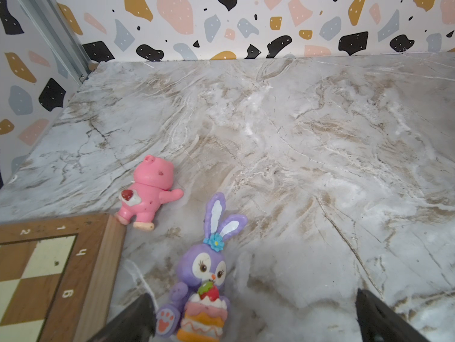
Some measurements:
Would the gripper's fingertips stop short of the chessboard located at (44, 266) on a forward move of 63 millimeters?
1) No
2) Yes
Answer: 1
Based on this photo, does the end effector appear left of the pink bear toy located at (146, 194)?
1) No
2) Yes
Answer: 1
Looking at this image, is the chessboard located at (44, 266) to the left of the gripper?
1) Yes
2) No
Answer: 1
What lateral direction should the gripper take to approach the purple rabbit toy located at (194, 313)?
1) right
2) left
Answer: 2
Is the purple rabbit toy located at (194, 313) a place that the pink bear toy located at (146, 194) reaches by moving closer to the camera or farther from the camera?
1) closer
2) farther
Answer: 1
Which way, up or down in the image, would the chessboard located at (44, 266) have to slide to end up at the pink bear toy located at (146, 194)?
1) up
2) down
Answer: 1
